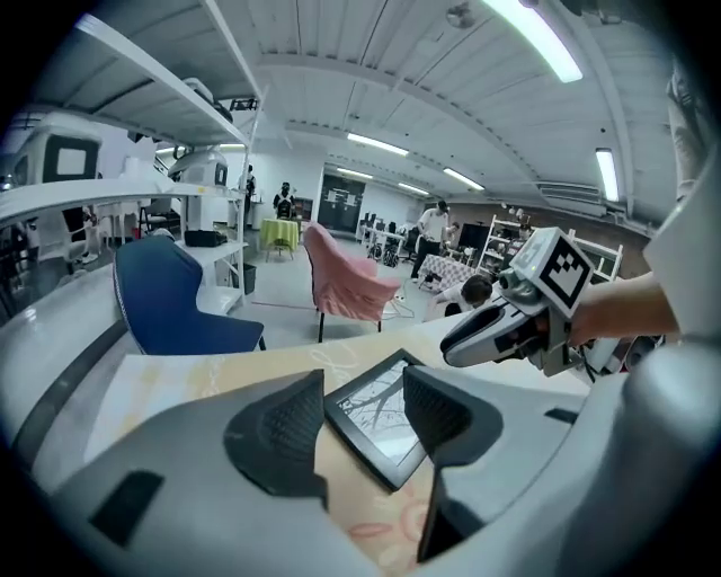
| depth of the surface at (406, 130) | 2548 mm |
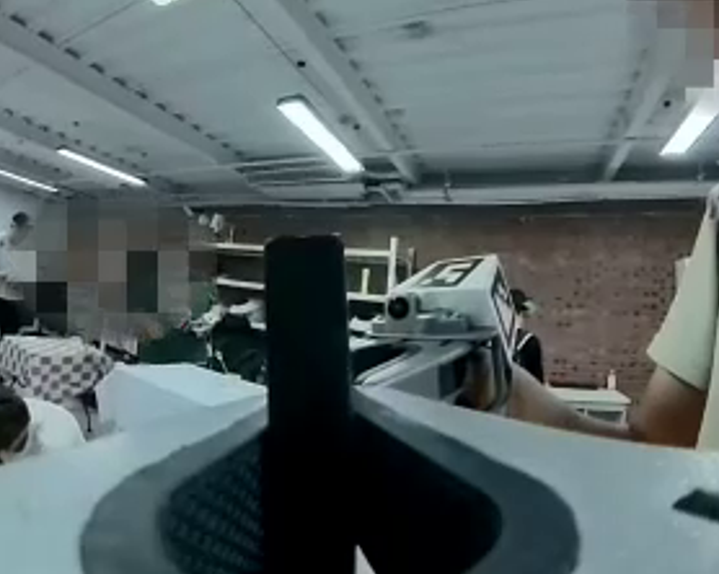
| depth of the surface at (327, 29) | 1960 mm |
